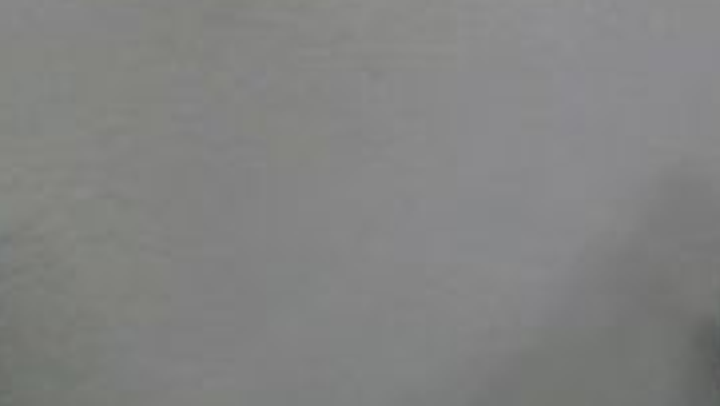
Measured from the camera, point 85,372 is 9 centimeters away.
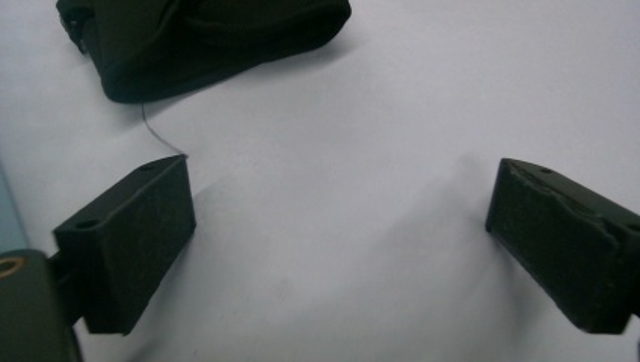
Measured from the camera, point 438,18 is 14 centimeters away.
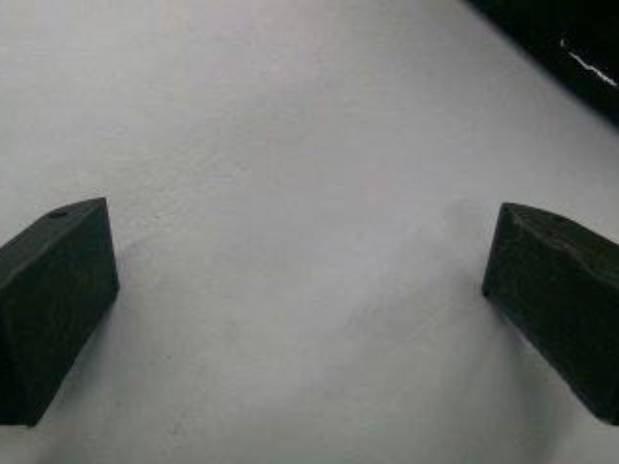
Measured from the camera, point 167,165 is 11 centimeters away.
